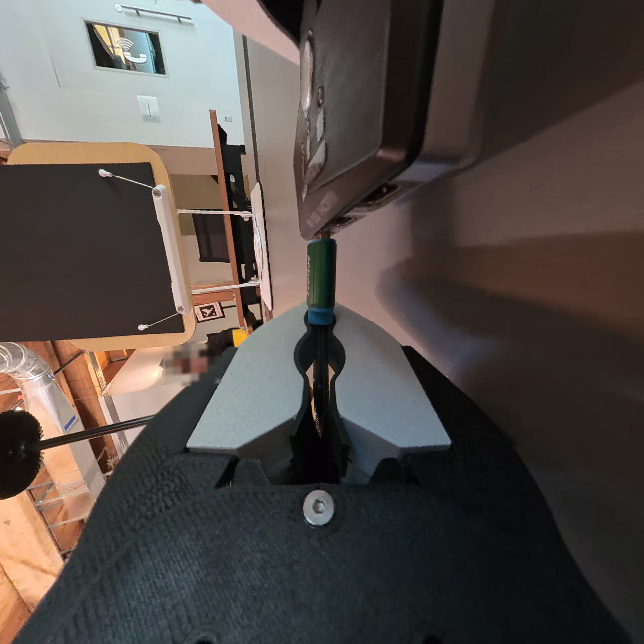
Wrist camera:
The camera's distance to the spot at pixel <296, 218> comes out to 0.27 meters.
The range from the camera to the spot at pixel <70, 380> is 4.13 meters.
The estimated depth of the spot at pixel <21, 115> from the camera is 3.24 meters.
